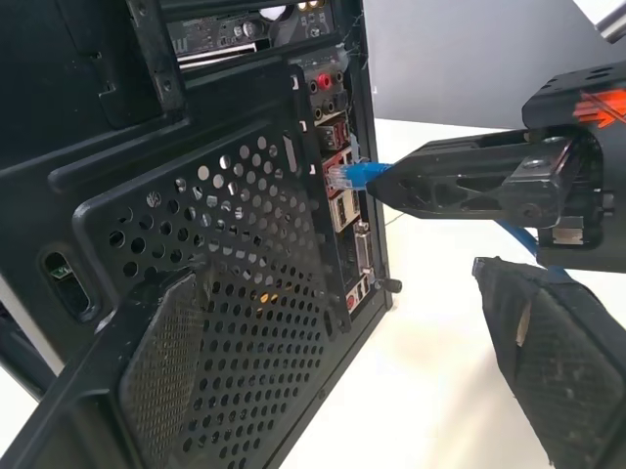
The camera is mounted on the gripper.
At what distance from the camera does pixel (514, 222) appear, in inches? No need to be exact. Somewhere near 4 in.
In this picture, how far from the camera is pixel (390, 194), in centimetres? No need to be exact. I'd say 17 cm.
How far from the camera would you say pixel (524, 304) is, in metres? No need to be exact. It's 0.08 m away.
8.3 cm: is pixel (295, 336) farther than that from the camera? yes
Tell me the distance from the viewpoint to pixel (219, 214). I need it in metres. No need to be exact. Roughly 0.15 m from the viewpoint.
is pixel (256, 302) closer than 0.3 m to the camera yes
